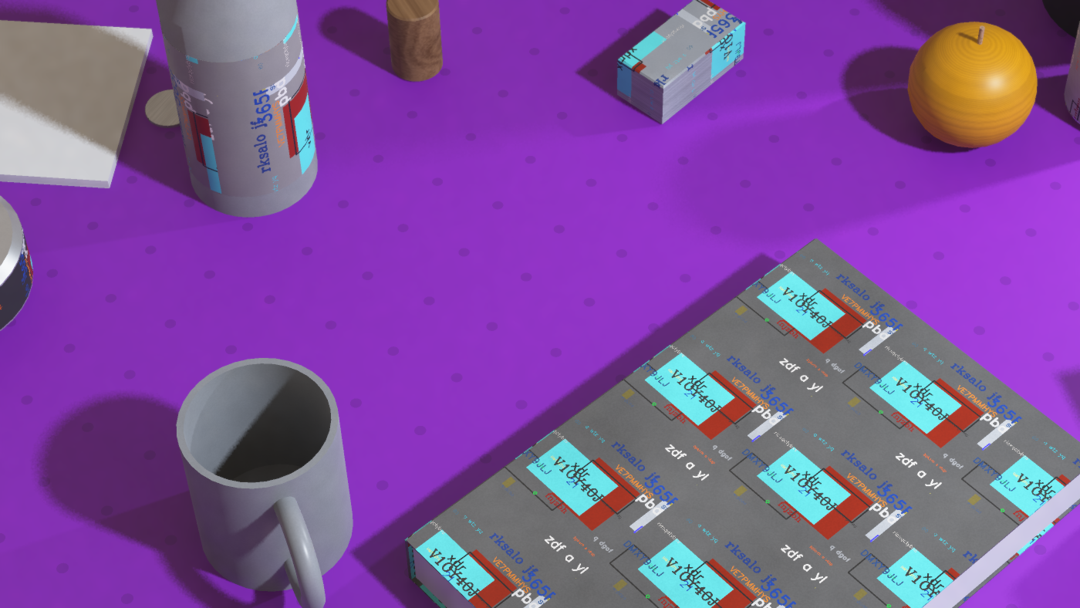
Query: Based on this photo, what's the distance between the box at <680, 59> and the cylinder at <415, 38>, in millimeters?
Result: ~133 mm
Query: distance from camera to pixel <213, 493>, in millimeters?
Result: ~977 mm
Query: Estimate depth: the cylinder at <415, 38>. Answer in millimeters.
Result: ~1194 mm
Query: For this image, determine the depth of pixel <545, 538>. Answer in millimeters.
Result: ~1005 mm
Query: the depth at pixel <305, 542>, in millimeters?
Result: ~963 mm
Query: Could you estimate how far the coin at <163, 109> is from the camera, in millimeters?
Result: ~1206 mm
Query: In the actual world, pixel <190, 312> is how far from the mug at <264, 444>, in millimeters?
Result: ~104 mm
